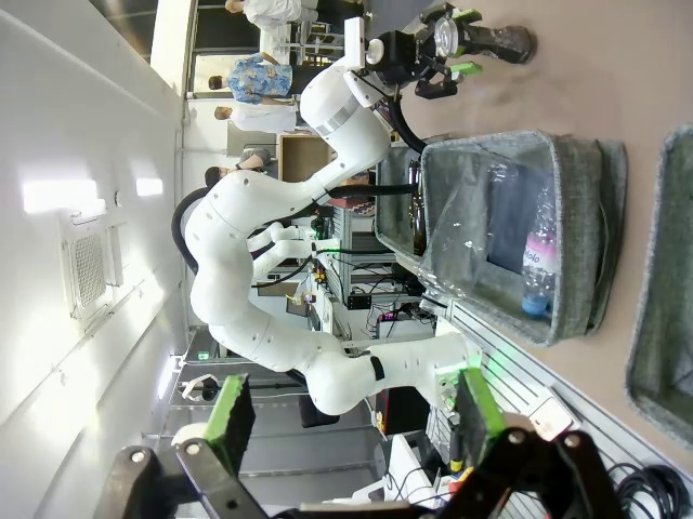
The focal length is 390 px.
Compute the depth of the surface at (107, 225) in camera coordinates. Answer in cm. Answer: 288 cm
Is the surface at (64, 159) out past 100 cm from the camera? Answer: Yes
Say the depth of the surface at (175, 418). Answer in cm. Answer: 387 cm
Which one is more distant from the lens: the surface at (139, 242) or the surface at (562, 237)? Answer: The surface at (139, 242)
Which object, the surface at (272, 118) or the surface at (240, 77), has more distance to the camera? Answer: The surface at (272, 118)
